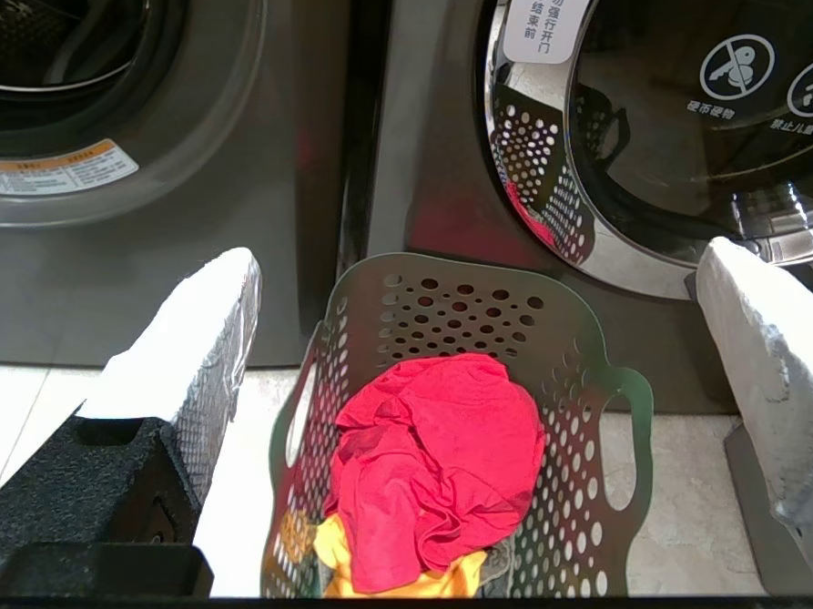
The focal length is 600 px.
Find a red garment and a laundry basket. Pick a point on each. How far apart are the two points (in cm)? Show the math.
Red garment: pixel (440, 451), depth ≈ 63.2 cm
Laundry basket: pixel (415, 305), depth ≈ 66.2 cm
Difference across the image ≈ 15.6 cm
Depth difference = 66.2 - 63.2 = 3.0 cm
Distance = sqrt(difference across the image^2 + depth difference^2) = sqrt(15.6^2 + 3.0^2) = 15.9 cm
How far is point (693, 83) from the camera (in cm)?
46.2
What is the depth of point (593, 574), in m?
0.49
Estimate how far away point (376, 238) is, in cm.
63.4
